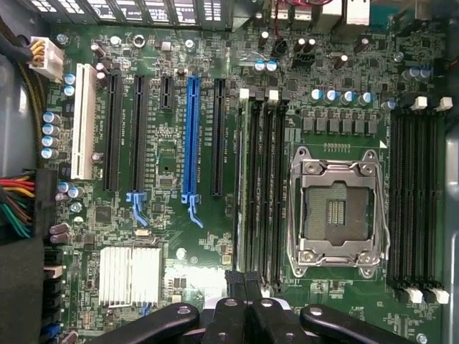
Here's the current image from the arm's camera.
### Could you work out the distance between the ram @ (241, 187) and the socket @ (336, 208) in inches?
About 3.1 inches.

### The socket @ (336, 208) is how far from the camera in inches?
Close to 8.8 inches.

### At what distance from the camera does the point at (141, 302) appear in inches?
Depth: 8.5 inches.

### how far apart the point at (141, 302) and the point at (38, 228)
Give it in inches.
About 3.6 inches apart.

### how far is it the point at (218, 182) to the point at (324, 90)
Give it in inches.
The distance is about 4.5 inches.

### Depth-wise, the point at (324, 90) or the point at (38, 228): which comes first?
Should be the point at (38, 228).

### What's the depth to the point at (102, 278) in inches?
It's roughly 8.2 inches from the lens.

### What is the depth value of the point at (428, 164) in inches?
8.9 inches or so.

